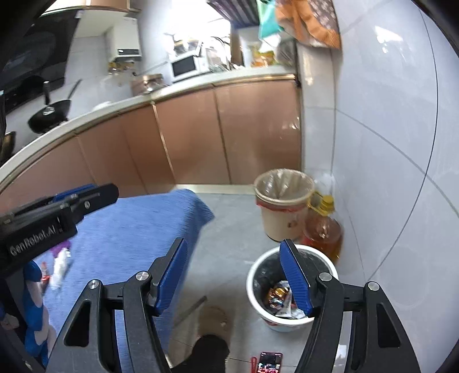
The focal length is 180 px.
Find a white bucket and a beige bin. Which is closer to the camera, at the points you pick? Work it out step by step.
White bucket: at (278, 324), depth ≈ 32.1 cm
Beige bin: at (283, 190), depth ≈ 86.7 cm
Compare the depths: 32.1 < 86.7
Closer: white bucket
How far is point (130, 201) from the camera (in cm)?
46.1
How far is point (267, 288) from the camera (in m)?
0.50
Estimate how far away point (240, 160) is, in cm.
107.6
